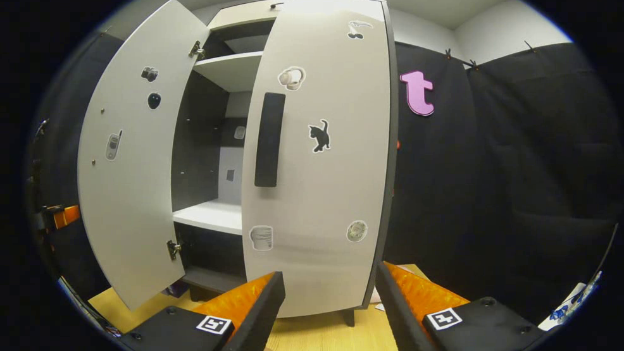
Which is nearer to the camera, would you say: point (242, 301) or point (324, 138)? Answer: Point (242, 301)
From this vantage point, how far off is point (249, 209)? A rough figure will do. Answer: 14 inches
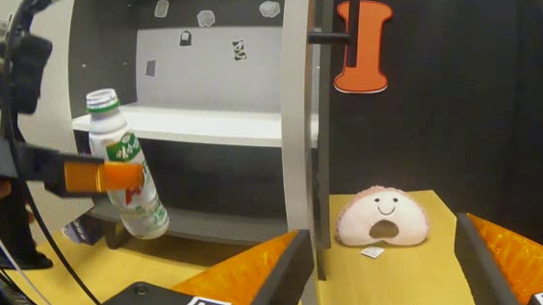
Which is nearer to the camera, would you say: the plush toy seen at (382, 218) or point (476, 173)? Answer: The plush toy seen at (382, 218)
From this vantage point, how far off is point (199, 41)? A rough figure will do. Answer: 30 inches
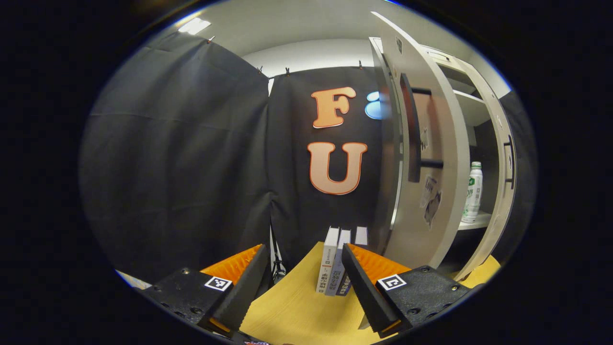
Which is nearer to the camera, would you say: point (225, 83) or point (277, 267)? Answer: Point (225, 83)
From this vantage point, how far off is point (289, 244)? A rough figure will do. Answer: 37 inches
